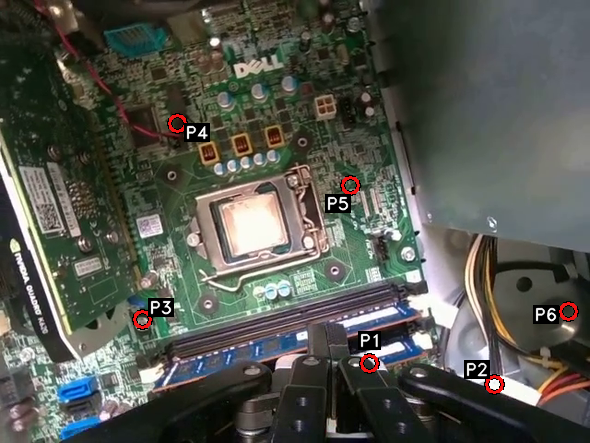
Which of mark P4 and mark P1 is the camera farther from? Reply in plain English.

I think mark P4.

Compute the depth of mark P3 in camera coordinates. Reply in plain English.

Somewhere near 206 millimetres.

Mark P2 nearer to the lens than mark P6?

Yes

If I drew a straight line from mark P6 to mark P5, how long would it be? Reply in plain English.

Around 164 millimetres.

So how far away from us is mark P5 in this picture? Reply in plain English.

Estimated at 207 millimetres.

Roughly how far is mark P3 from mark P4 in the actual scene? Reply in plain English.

roughly 111 millimetres

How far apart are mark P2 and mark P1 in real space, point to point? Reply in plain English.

119 millimetres or so.

